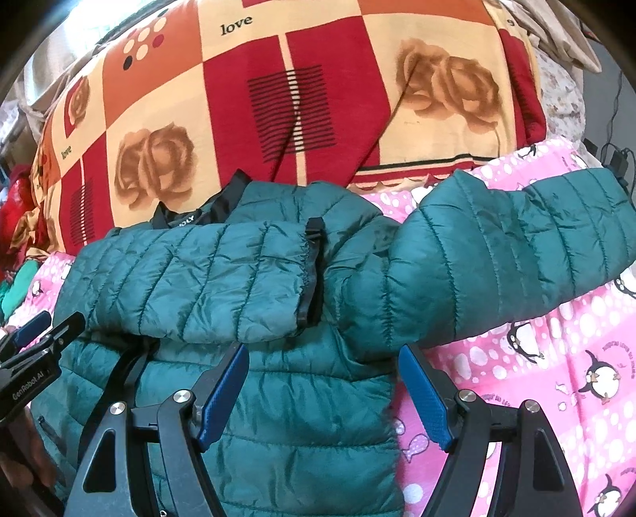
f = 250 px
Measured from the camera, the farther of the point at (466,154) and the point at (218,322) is the point at (466,154).
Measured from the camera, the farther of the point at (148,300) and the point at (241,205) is the point at (241,205).
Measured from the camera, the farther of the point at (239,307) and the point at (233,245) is the point at (233,245).
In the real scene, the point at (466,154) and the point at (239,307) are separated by 13.7 inches, point to point.
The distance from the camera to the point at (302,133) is 11.5 inches.
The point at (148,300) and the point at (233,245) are 3.9 inches apart.
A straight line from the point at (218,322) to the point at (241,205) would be 6.7 inches long.
